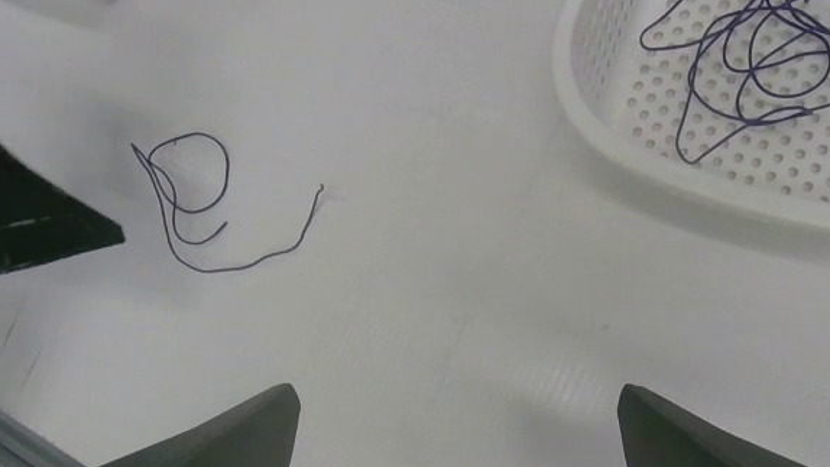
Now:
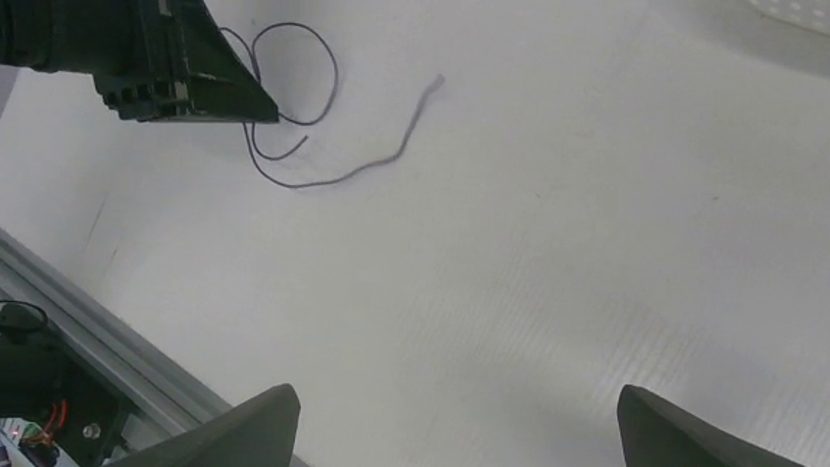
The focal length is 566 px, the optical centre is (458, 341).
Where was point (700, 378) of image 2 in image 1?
out of view
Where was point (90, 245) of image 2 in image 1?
[1, 358]
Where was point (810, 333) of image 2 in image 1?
hidden
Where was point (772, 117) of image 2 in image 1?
[646, 262]
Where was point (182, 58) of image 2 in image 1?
moved
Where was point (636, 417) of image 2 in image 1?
on the gripper
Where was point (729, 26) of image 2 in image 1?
[607, 182]
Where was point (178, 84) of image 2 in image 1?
moved
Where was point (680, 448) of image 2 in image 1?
on the gripper
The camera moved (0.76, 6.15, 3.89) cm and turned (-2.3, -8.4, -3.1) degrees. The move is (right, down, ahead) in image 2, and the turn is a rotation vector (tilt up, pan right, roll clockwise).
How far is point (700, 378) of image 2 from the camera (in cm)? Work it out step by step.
Match in image 1: out of view, so can't triangulate
Depth by eye ~ 29.3 cm
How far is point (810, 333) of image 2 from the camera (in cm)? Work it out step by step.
Match in image 1: hidden, so can't triangulate
Depth by eye ~ 27.5 cm
